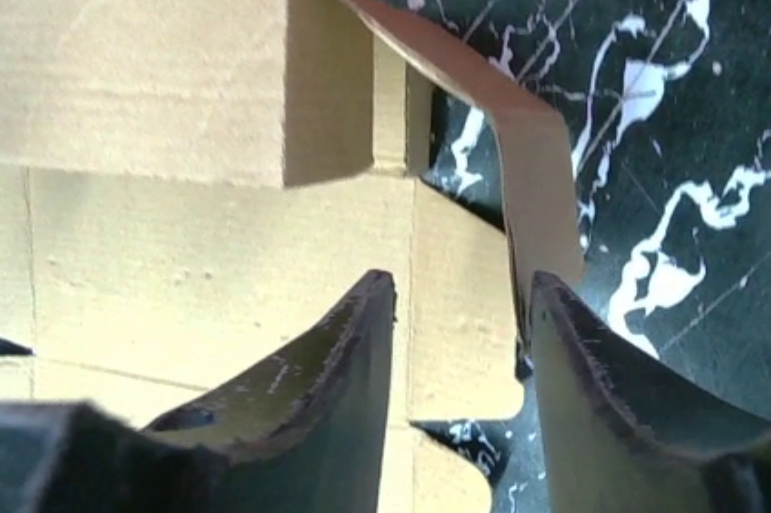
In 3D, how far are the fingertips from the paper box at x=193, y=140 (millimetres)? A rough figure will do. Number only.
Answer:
71
